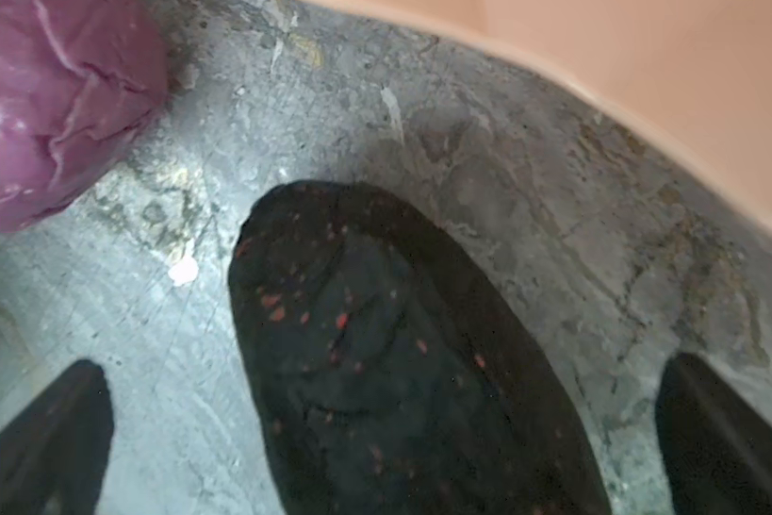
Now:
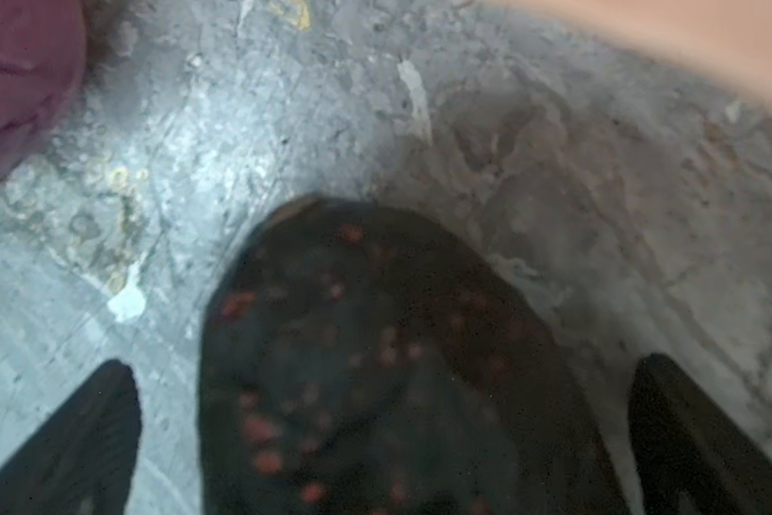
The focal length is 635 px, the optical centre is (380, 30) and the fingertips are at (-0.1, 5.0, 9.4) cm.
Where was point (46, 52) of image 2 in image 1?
[151, 80]
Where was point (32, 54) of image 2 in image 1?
[144, 80]
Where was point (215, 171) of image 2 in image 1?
[252, 169]
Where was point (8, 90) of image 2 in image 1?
[130, 103]
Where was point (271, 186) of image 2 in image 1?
[291, 177]
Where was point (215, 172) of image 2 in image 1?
[252, 169]
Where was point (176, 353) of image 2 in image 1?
[219, 306]
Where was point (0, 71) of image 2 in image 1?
[128, 90]
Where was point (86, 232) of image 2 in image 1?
[154, 218]
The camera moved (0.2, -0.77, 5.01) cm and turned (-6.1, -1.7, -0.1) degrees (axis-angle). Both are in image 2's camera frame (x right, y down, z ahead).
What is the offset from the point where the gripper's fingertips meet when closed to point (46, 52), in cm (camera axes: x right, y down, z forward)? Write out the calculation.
Match in image 1: (151, 80)
Lens distortion: small
Without the rotation = (151, 80) rotated by (6.1, 1.7, 0.1) degrees = (173, 12)
Parallax in x = 173 - 46 = 127 px
Pixels from centre = 173 - 380 = -207 px
Depth = (focal length × move right - pixels from centre × move ahead) / parallax = (635 × 0.2 - (-207) × 5.01) / 127 = (127 - (-1037.07)) / 127 = 1164.07 / 127 = 9.2 cm
Right of the camera = (x - centre x) × depth / focal length = (46 - 380) × 9.2 / 635 = -4.8 cm
Down from the camera = (y - centre y) × depth / focal length = (52 - 30) × 9.2 / 635 = 0.3 cm
Offset = (right, down, depth) - fingertips = (-4.8, 0.3, 9.2) - (-0.1, 5.0, 9.4) = (-4.7, -4.7, -0.2) cm
Is that point where the fingertips would close? no
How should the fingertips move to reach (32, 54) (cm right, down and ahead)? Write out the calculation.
Match in image 1: (144, 80)
Lens distortion: small
Without the rotation = (144, 80) rotated by (6.1, 1.7, 0.1) degrees = (166, 12)
Parallax in x = 166 - 32 = 134 px
Pixels from centre = 166 - 380 = -214 px
Depth = (focal length × move right - pixels from centre × move ahead) / parallax = (635 × 0.2 - (-214) × 5.01) / 134 = (127 - (-1072.14)) / 134 = 1199.14 / 134 = 8.9 cm
Right of the camera = (x - centre x) × depth / focal length = (32 - 380) × 8.9 / 635 = -4.9 cm
Down from the camera = (y - centre y) × depth / focal length = (54 - 30) × 8.9 / 635 = 0.3 cm
Offset = (right, down, depth) - fingertips = (-4.9, 0.3, 8.9) - (-0.1, 5.0, 9.4) = (-4.8, -4.7, -0.5) cm
Is that point where the fingertips would close? no
